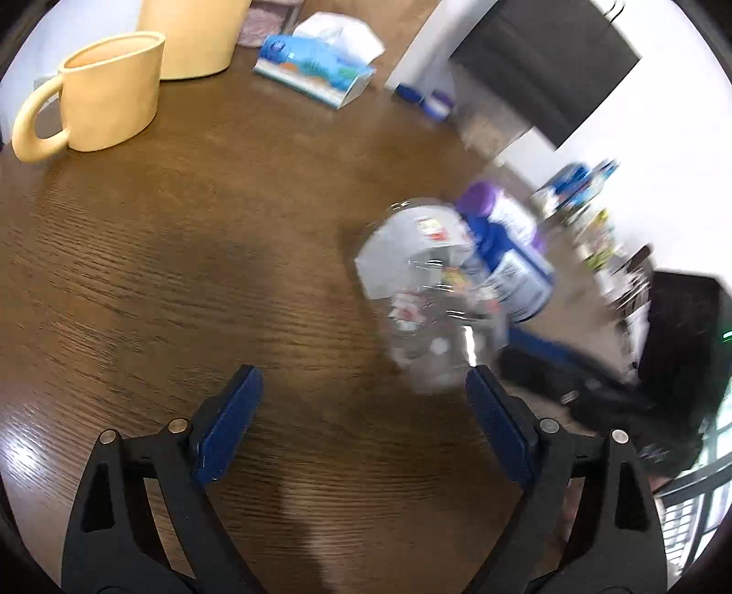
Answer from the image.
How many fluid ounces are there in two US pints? 32 fluid ounces
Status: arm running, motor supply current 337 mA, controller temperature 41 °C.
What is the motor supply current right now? 337 mA
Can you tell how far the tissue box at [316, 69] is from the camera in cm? ~25.1 centimetres
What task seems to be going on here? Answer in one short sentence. A gripper seems to be picking up or placing a clear container on a table.
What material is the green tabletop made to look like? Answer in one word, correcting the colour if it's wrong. Brown
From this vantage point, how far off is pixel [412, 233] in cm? ~12.9 centimetres
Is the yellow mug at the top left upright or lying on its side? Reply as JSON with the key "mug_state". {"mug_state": "upright"}
